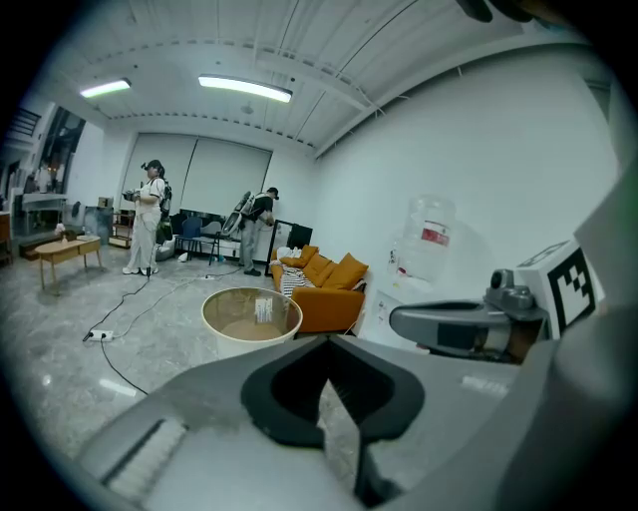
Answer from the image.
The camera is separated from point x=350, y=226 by 5.6 feet.
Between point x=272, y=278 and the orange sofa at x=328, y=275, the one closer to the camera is the orange sofa at x=328, y=275.
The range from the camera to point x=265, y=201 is 7.5 feet.
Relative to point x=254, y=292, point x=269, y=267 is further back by 4.7 feet.
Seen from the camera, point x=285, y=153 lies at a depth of 9.0 feet.
